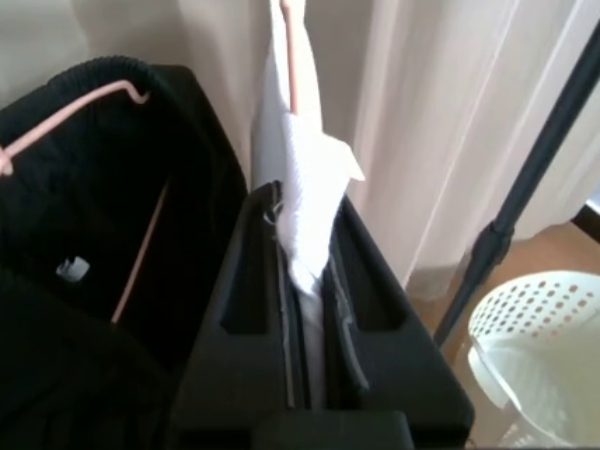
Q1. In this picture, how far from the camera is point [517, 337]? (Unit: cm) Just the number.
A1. 119.2

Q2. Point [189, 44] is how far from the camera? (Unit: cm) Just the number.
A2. 43.9

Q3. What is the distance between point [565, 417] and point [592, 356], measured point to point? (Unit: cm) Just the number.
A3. 15.4

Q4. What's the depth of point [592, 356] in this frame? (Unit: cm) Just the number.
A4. 109.1

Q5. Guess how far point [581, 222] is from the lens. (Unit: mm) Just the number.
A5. 1384

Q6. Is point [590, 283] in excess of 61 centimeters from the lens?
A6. Yes.

